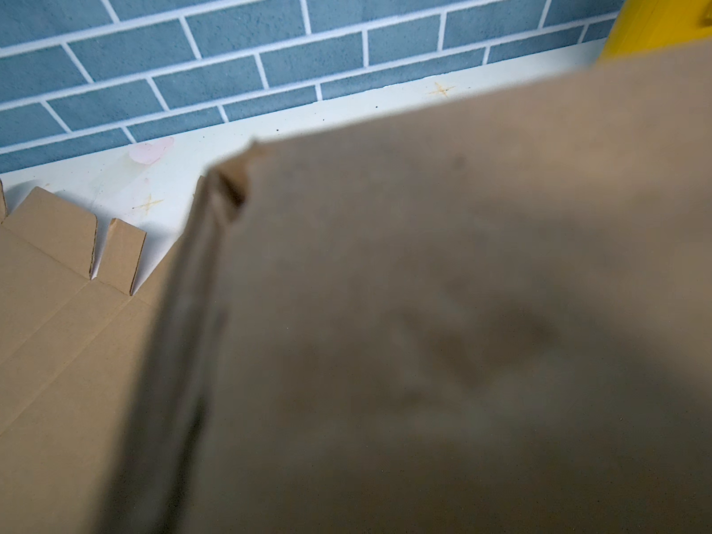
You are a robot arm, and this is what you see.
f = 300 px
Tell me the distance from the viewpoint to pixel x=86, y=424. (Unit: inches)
It's 6.8 inches away.
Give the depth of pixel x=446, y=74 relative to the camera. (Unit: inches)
14.9 inches or so.
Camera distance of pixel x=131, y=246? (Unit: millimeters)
I'd say 231 millimeters.
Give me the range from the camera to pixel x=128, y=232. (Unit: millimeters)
234 millimeters from the camera.
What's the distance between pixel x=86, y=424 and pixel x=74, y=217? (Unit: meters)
I get 0.181 meters.
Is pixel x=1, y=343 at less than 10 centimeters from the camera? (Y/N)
N
